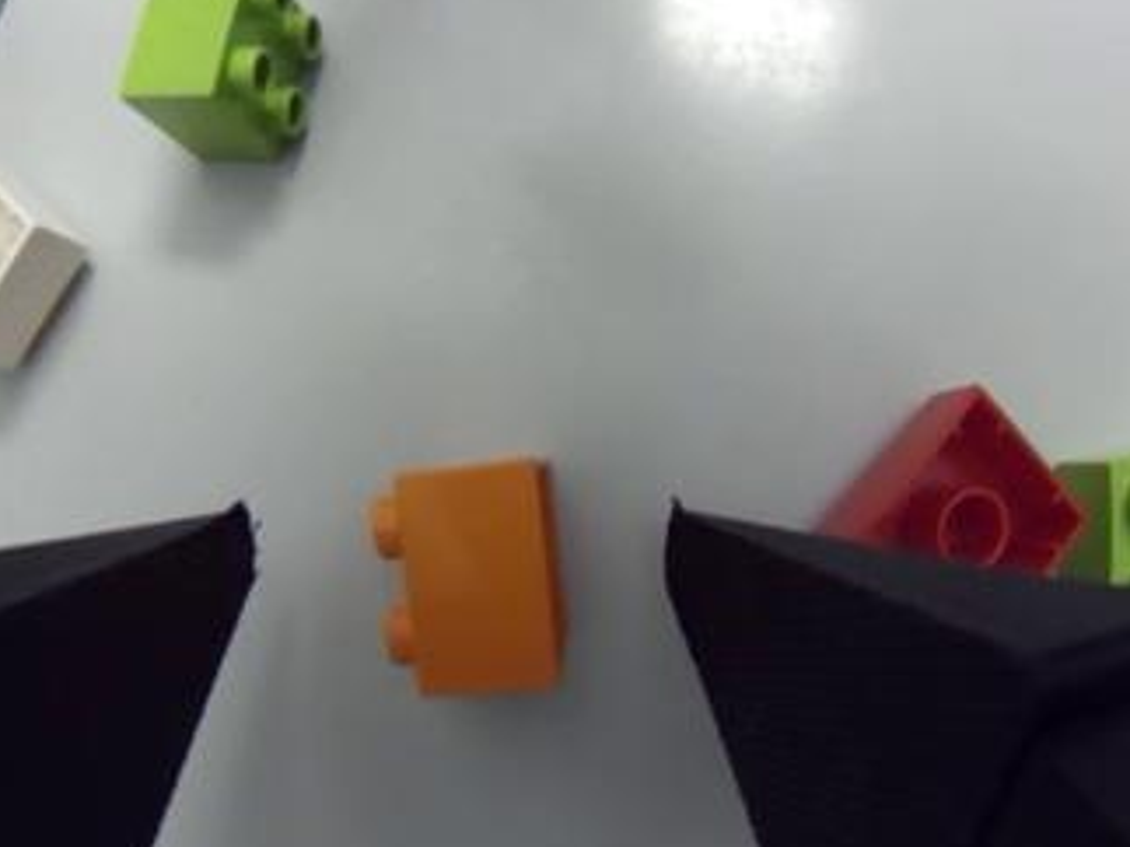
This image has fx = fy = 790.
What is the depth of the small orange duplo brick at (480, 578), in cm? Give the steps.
Actual size ≈ 2.0 cm
Edge pixels: (405, 587), (558, 570)
Size in pixels = √((558 - 405)² + (587 - 570)²) = 154 px
Depth = focal length · actual size / size in pixels = 790 · 2.0 / 154 = 10.3 cm
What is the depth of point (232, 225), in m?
0.15
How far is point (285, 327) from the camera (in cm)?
14.4
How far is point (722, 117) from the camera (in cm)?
13.6
